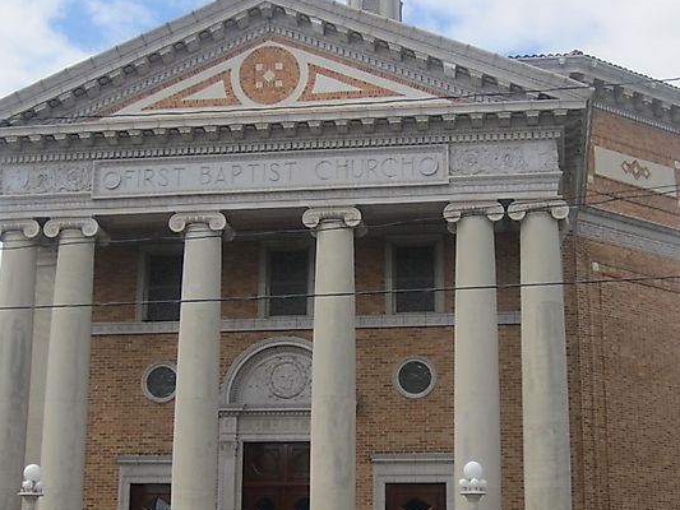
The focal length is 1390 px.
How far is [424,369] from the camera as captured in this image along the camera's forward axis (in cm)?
3070

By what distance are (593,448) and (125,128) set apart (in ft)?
42.6

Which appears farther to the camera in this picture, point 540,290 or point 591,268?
point 591,268

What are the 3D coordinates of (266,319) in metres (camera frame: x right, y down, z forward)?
(-1.68, 1.46, 31.50)

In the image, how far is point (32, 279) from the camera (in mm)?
29214

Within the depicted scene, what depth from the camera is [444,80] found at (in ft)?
93.1

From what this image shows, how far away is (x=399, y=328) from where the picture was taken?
30.9 metres

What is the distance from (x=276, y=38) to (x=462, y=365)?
814cm

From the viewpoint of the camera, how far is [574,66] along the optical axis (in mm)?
35001

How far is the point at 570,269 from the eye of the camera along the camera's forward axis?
32.8m

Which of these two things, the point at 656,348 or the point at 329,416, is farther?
the point at 656,348

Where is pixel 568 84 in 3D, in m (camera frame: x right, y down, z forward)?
(4.50, -3.35, 27.36)

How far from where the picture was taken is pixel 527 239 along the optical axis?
90.6ft

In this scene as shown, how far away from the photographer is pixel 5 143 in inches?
1167

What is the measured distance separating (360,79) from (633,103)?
10.3 meters

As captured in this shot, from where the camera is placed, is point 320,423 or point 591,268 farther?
point 591,268

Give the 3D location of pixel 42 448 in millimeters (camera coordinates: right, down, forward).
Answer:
(-6036, 3924, 28260)

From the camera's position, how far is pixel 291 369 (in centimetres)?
3128

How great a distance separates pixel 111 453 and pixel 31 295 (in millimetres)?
4640

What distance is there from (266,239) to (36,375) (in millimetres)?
5895

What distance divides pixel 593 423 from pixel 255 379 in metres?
7.93
